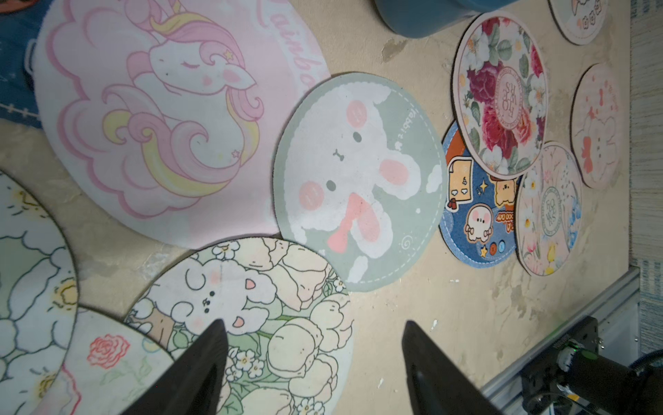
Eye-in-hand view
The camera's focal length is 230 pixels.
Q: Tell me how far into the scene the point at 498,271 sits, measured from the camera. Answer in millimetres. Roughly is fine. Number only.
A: 284
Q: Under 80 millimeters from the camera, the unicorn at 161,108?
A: No.
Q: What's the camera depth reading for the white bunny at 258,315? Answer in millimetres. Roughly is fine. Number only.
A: 174
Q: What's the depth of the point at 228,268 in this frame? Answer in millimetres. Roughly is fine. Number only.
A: 164
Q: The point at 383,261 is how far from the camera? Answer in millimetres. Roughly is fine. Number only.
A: 216
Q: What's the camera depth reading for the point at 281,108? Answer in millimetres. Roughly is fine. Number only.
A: 172
